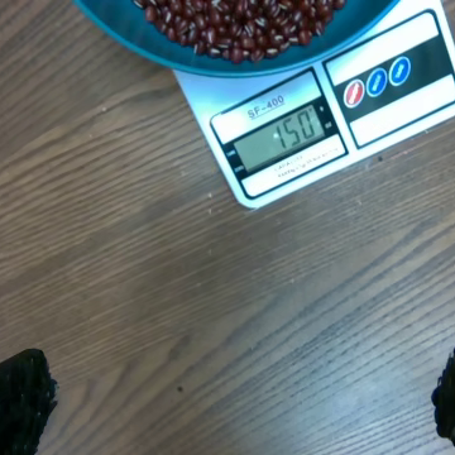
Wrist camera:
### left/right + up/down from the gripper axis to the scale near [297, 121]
2.7cm right, then 2.1cm up.

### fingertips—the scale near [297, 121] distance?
18.3cm.

